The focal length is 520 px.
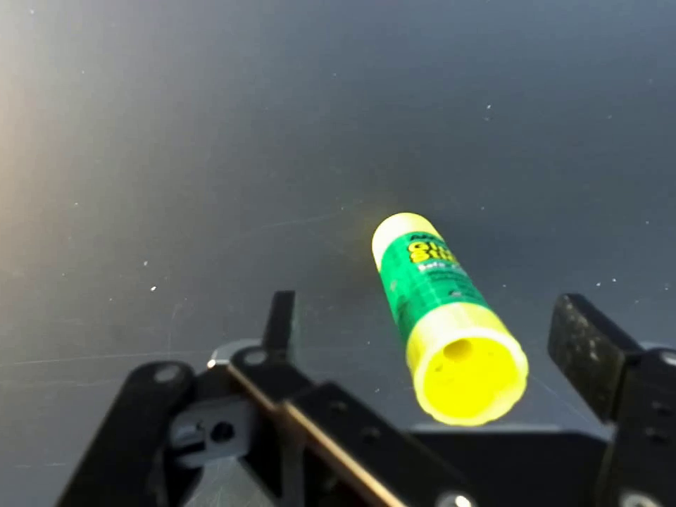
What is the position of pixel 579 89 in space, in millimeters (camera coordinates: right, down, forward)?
(106, -72, 228)

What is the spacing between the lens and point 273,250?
0.806ft

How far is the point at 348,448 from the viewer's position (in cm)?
8.3

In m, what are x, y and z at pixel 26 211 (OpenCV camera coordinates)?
(-0.141, -0.019, 0.233)

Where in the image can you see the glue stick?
(433, 281)

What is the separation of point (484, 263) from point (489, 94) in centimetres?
7.9

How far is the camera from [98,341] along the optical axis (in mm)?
257

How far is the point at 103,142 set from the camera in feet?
0.737

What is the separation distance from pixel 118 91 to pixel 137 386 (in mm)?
157

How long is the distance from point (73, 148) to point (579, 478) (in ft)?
0.737

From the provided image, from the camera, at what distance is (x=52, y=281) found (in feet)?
0.804

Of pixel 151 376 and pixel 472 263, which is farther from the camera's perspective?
pixel 472 263

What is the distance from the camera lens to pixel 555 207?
24.6 centimetres

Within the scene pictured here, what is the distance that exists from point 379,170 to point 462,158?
38 millimetres

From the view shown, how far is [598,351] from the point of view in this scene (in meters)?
0.135

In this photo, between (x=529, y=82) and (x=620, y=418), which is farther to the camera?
(x=529, y=82)

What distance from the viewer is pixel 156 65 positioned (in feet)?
0.706

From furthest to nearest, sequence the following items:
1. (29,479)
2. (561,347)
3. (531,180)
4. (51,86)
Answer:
(29,479), (531,180), (51,86), (561,347)
